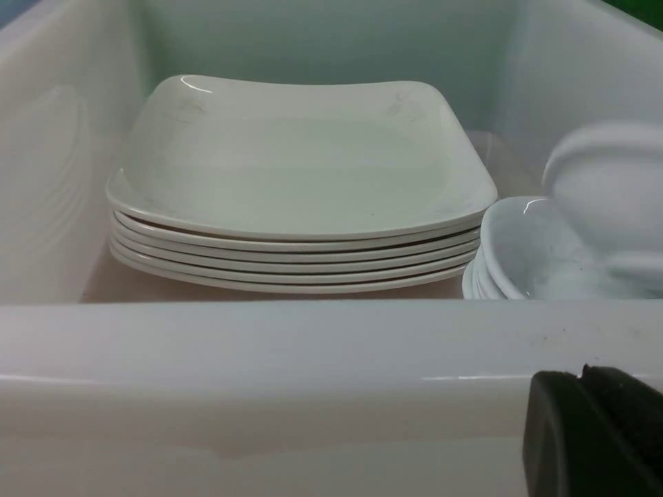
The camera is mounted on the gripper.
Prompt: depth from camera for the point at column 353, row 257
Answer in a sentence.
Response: Along the camera's viewing axis, the point at column 353, row 257 is 34.2 cm out.

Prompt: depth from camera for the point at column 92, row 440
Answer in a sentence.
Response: Along the camera's viewing axis, the point at column 92, row 440 is 13.9 cm out.

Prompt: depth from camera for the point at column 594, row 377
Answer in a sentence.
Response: Along the camera's viewing axis, the point at column 594, row 377 is 10.8 cm out.

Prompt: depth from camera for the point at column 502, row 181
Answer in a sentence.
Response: Along the camera's viewing axis, the point at column 502, row 181 is 52.5 cm out.

